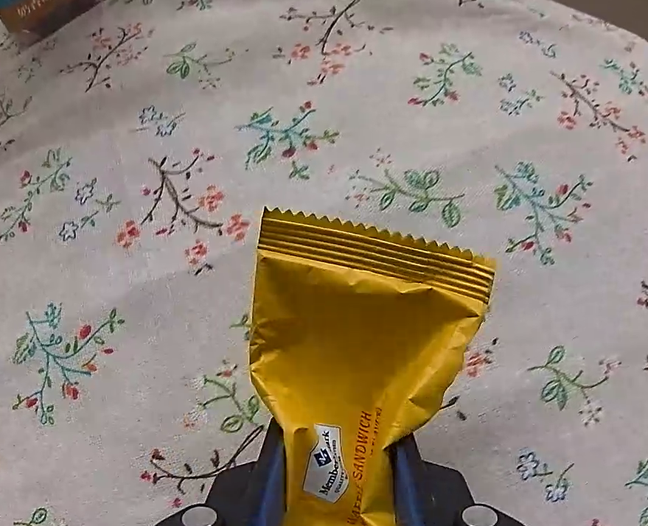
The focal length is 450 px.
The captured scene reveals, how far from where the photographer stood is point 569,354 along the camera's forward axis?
5.77 inches

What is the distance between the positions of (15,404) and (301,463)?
0.123m

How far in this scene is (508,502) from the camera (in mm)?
127

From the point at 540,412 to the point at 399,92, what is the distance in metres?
0.146

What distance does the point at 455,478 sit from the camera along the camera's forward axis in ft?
0.285

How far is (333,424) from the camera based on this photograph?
10.6cm

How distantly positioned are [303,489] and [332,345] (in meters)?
0.037

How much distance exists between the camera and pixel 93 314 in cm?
15.6

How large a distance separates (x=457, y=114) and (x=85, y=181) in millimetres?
165

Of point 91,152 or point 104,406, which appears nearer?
point 104,406

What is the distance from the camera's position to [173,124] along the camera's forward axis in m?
0.190

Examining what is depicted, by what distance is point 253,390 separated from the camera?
0.476ft

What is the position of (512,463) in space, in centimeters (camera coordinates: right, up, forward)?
(6.4, -6.6, 13.3)

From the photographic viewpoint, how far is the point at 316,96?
19.4cm

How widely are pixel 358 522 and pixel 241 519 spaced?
38 mm

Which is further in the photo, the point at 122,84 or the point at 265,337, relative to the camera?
the point at 122,84

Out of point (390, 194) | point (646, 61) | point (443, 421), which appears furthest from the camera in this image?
point (646, 61)

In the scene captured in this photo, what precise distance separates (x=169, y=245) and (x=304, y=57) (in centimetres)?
11.1

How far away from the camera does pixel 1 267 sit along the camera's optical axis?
0.164 m

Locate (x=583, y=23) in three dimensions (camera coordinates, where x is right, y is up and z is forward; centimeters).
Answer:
(16.0, 15.8, 22.5)

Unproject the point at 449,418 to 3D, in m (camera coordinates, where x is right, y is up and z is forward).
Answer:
(0.041, -0.051, 0.139)

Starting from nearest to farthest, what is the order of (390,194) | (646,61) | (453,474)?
(453,474) → (390,194) → (646,61)

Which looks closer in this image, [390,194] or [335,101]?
[390,194]
